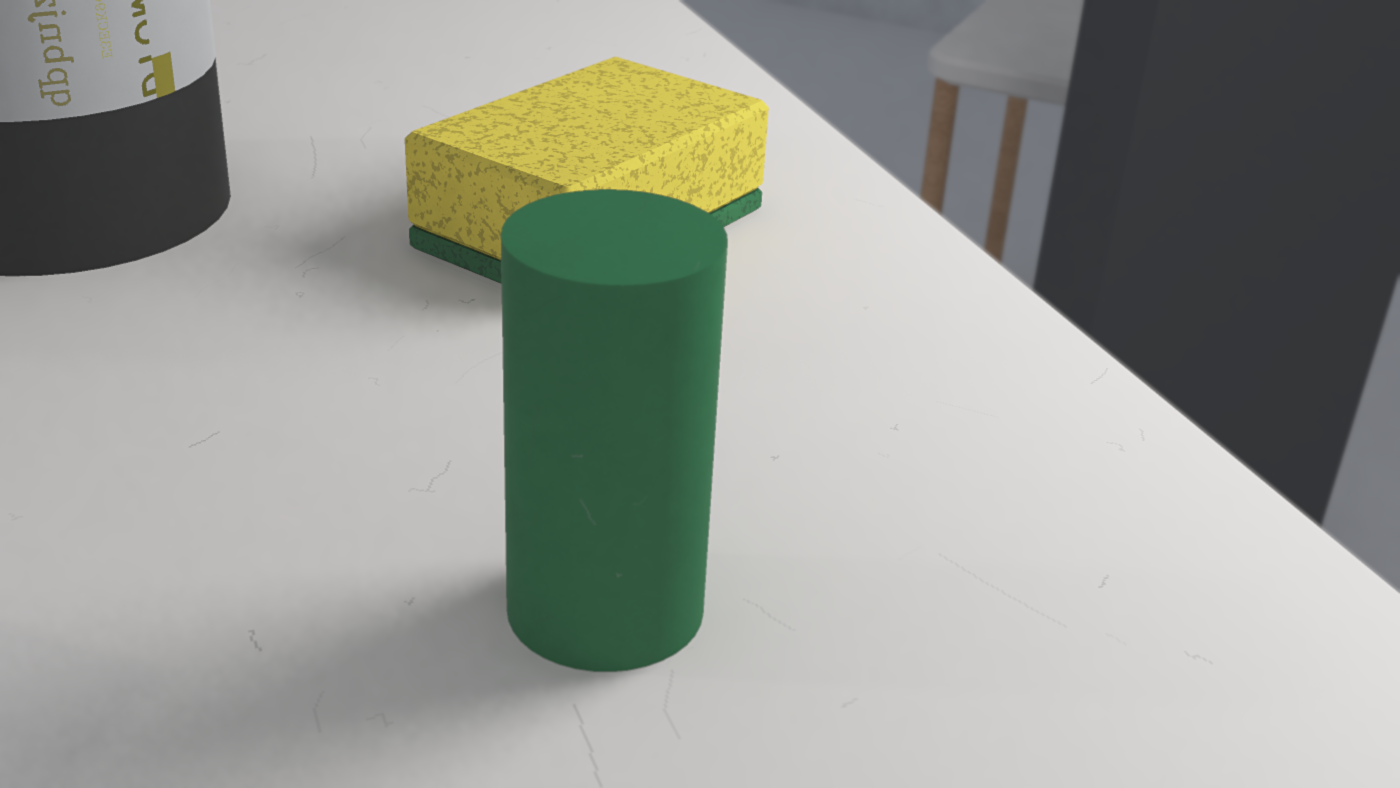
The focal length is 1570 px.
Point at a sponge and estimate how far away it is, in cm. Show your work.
Location: (578, 150)
Opposite edges: (408, 207), (767, 117)
Size in pixels = √((767 − 408)² + (207 − 117)²) = 370 px
Physical size ≈ 9.9 cm
Distance = focal length × physical size ÷ size in pixels = 1570 × 9.9 ÷ 370 = 42.0 cm
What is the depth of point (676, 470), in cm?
25.3
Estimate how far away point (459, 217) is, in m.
0.392
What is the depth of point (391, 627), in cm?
27.7
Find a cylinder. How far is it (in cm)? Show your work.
Location: (609, 422)
Opposite edges: (614, 189), (614, 671)
Size in pixels = 671 − 189 = 482 px
Physical size ≈ 8.2 cm
Distance = focal length × physical size ÷ size in pixels = 1570 × 8.2 ÷ 482 = 26.7 cm
